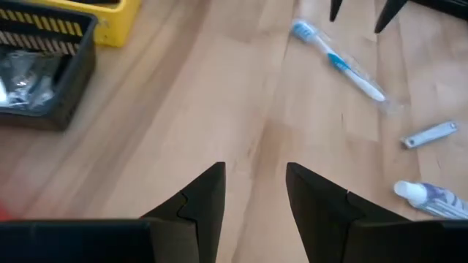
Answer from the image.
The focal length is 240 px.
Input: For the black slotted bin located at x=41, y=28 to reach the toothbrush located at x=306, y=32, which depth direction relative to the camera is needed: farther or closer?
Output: farther
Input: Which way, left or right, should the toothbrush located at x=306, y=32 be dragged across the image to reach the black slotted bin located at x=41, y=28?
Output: left
